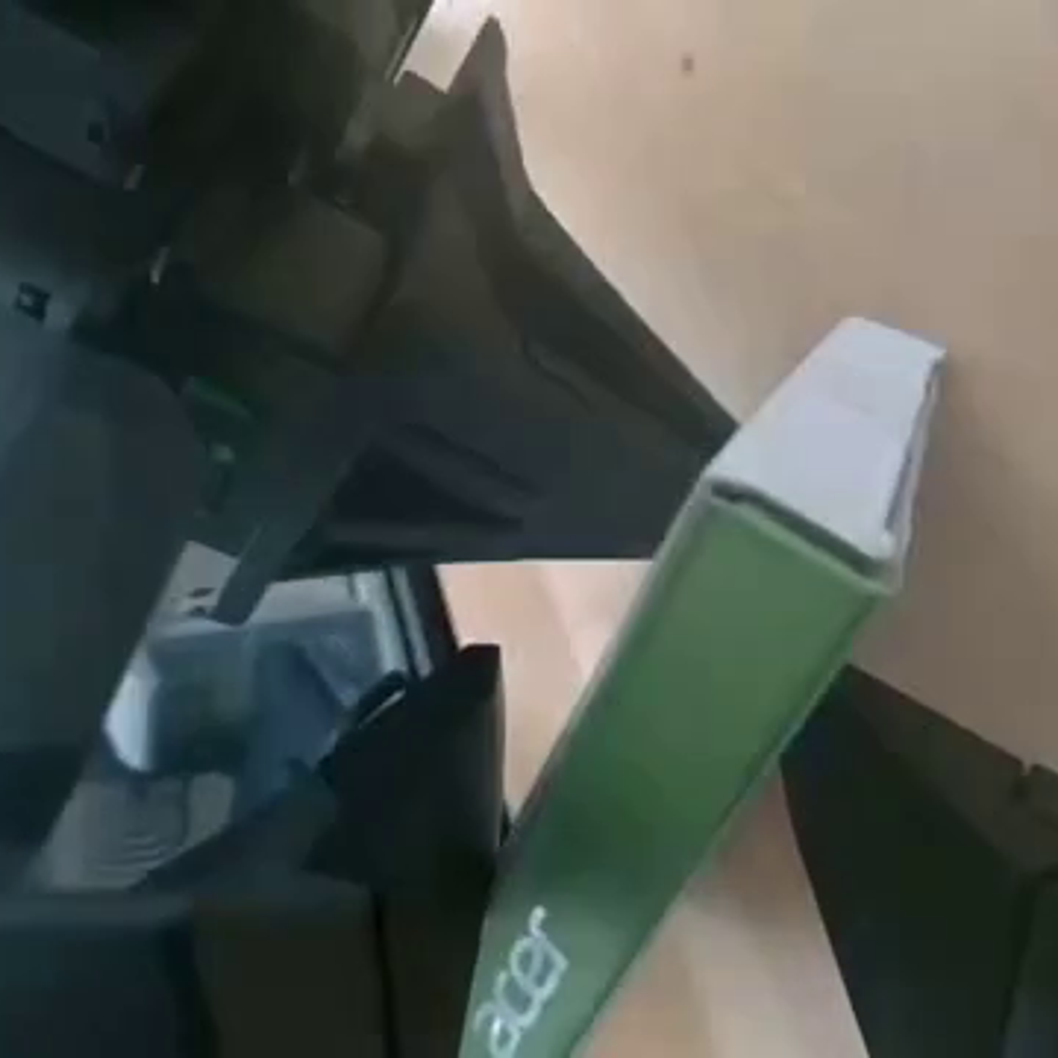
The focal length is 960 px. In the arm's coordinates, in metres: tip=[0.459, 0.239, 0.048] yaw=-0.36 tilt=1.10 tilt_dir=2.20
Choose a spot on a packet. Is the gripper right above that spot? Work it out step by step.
Packet: pixel (733, 648)
Going straight down, the gripper lands at: (931, 688)
Offset right in the picture ~ 0.036 m, after correcting for the viewing angle (in raw pixels, the point is left of the landing spot)
Offset up in the picture ~ 0.004 m
Picture right, in the arm's axes = (cos(yaw), sin(yaw)) = (cos(-0.36), sin(-0.36)) = (0.936, -0.352)
Picture up, in the arm's axes = (-sin(yaw), cos(yaw)) = (0.352, 0.936)
Move = offset right * picture right + offset up * picture up = 0.036 * (0.936, -0.352) + 0.004 * (0.352, 0.936) = (0.035, -0.009) m
Target = tip + move = (0.459, 0.239) + (0.035, -0.009) = (0.494, 0.230) m
Distance to move = sqrt(0.035**2 + (-0.009)**2) = 0.036 m
Lined up (within 0.02 m)? 0.036 >= 0.02, so no
